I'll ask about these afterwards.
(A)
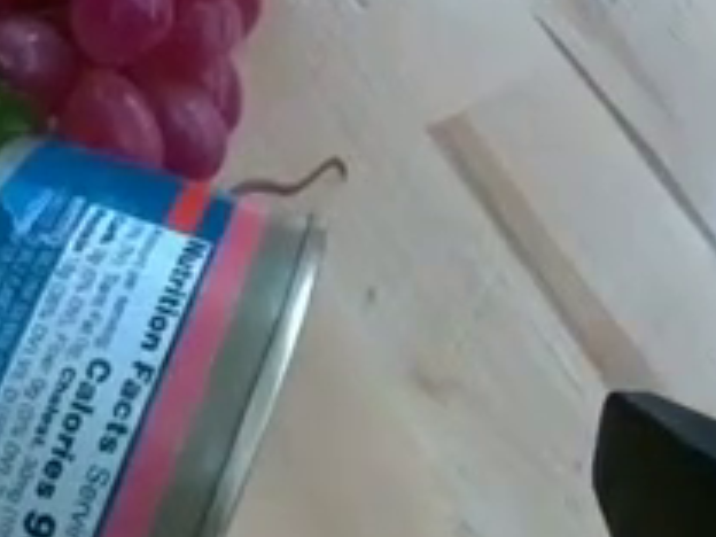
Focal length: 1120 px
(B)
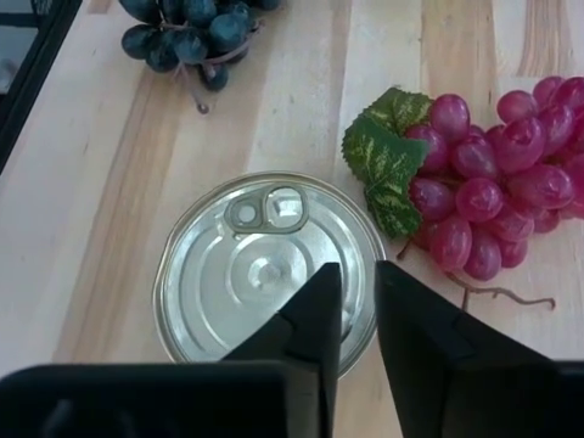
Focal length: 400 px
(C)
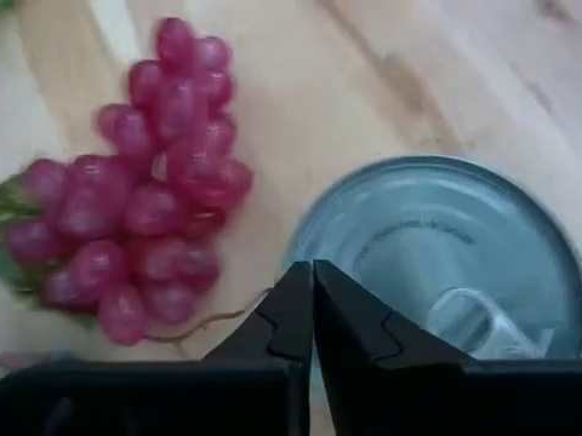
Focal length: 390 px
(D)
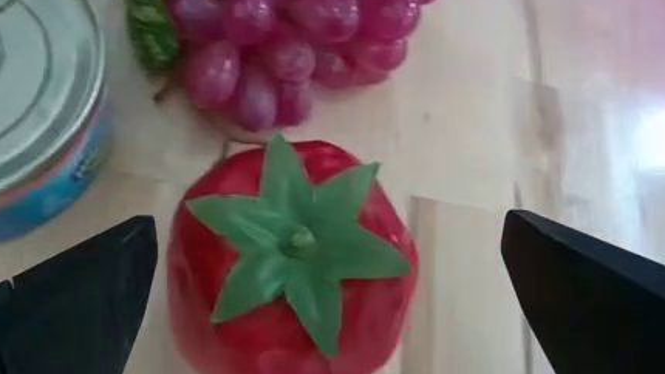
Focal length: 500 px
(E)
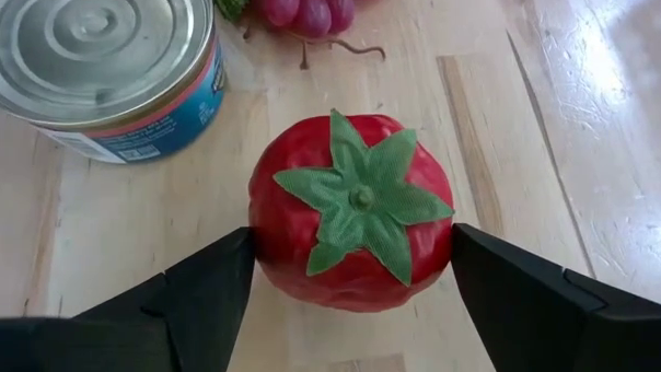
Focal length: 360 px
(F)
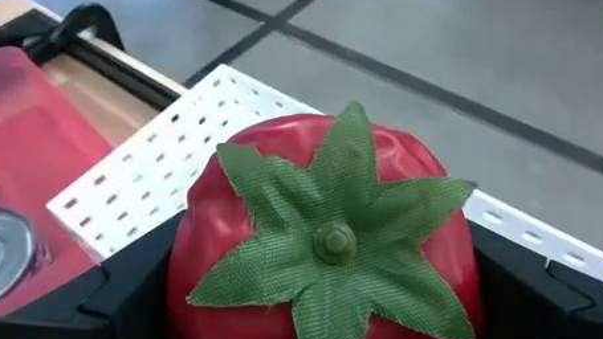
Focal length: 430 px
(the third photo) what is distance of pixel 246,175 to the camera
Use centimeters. 15.7
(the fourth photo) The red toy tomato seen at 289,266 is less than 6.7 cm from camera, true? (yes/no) No.
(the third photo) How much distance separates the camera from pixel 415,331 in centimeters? 6.9
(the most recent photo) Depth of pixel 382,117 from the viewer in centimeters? 163.2
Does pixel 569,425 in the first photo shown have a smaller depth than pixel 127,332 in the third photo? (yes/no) No.
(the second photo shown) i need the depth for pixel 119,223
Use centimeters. 21.4
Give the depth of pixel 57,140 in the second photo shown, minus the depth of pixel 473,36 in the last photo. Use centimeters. -167.2
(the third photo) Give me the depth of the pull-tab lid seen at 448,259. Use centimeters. 11.8
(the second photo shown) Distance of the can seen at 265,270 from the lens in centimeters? 15.1
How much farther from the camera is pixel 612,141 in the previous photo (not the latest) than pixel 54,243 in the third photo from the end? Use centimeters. 2.5
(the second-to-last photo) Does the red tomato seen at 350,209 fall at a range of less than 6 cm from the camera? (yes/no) No.
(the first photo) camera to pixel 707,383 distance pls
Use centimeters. 25.1
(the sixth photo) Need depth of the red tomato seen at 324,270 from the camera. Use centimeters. 6.9
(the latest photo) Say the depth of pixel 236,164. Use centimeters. 7.3
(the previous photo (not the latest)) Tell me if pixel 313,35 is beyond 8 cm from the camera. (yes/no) Yes.
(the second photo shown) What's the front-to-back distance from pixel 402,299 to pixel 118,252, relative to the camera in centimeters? 12.8
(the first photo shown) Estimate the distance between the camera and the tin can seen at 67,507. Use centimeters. 11.7
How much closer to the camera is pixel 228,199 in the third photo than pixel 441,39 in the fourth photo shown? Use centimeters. 8.3
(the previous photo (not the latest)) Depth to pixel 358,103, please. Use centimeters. 17.2
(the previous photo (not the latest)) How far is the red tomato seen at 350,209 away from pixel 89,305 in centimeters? 11.4
